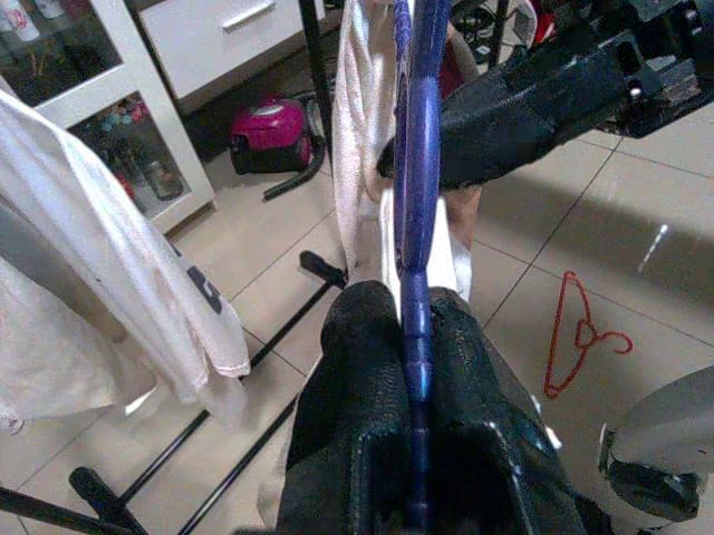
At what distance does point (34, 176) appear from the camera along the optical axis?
1.133 ft

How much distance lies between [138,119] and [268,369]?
2.150ft

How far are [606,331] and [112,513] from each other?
3.494ft

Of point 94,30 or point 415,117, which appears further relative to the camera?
point 94,30

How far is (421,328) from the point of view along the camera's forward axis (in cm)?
7.0

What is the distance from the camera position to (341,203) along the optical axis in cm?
17.4

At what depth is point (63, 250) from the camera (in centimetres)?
41.2

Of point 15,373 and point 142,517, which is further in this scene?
point 142,517

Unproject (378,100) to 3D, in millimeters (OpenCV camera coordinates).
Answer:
(6, -57, 153)

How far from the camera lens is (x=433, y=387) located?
0.217ft

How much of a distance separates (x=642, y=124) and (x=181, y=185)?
125.7 centimetres

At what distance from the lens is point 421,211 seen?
0.072 meters

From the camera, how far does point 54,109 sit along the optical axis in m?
0.911

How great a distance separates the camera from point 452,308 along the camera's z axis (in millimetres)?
76

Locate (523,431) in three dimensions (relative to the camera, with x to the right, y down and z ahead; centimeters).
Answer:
(2.2, 2.2, 6.0)

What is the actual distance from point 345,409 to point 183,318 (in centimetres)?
40.9

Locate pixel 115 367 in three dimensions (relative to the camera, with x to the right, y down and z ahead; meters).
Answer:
(-0.248, 0.098, 0.454)

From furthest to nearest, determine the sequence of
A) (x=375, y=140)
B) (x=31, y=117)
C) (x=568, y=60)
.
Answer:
(x=31, y=117)
(x=375, y=140)
(x=568, y=60)

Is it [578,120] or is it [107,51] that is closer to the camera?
[578,120]

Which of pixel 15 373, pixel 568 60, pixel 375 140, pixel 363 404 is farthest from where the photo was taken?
pixel 15 373

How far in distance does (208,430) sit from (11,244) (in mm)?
666

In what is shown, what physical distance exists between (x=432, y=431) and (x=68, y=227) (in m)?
0.406

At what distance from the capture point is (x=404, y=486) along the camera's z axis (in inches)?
2.45
